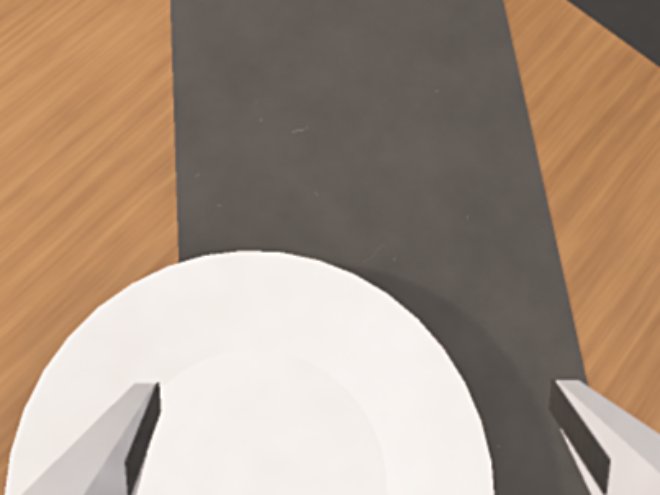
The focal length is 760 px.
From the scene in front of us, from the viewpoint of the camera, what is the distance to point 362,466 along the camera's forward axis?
0.434 m

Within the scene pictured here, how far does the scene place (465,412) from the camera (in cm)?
43.5

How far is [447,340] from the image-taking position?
472 millimetres

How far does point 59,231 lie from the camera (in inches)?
18.12

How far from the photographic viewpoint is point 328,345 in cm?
45.1

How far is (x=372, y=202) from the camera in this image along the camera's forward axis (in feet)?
1.633

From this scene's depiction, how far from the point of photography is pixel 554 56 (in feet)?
1.842
